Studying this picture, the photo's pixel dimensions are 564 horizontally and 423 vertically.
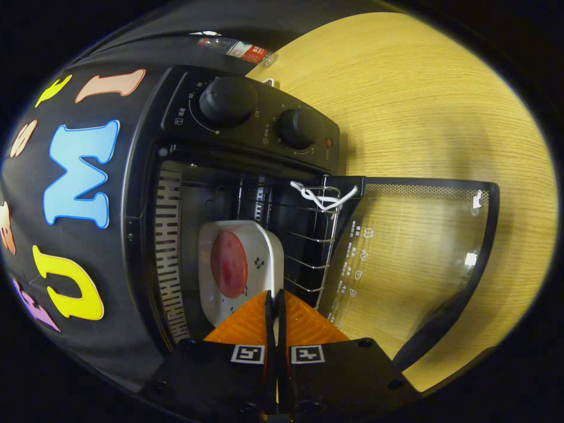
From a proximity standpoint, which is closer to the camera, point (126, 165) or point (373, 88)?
point (126, 165)

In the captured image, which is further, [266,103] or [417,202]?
[417,202]

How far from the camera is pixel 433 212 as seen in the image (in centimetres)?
12.6

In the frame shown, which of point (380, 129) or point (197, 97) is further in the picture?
point (380, 129)

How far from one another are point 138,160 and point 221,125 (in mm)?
52

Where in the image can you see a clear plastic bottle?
(237, 48)

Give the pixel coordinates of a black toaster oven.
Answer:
(204, 194)

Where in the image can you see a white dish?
[263,258]

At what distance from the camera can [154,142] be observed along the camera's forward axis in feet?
0.259

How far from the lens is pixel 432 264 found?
0.120 m

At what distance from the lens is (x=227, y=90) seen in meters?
0.086

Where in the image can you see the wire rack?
[310, 247]

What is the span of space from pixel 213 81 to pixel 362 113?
16.5cm

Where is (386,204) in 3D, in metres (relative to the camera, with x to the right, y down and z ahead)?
(0.097, -0.008, 0.161)

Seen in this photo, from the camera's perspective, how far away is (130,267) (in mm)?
79

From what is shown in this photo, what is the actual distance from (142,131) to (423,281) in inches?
9.15

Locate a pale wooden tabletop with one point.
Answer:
(427, 106)

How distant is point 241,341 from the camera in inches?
2.88

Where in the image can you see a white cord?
(325, 198)

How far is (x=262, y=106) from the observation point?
114mm

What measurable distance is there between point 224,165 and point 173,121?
0.046 metres

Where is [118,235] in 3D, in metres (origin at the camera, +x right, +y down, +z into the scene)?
(-0.089, 0.014, 0.076)

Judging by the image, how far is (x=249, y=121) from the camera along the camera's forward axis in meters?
0.111
